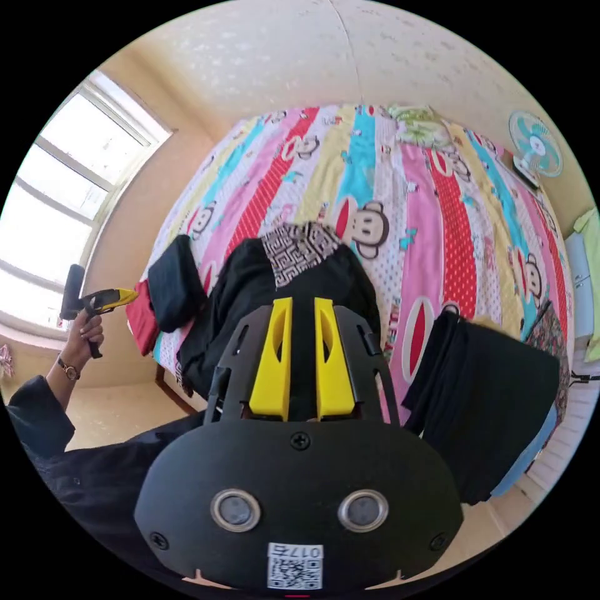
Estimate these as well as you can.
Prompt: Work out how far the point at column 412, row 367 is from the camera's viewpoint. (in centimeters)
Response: Approx. 37.8 cm

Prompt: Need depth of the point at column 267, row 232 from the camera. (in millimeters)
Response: Approx. 591 mm

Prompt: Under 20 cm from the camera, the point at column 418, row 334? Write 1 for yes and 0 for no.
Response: 0

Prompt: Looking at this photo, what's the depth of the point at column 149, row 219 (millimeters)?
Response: Approx. 1053 mm

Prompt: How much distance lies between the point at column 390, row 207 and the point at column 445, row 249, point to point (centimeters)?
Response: Approx. 22.4 cm

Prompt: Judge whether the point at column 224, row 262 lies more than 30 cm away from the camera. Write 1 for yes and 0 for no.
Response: 1

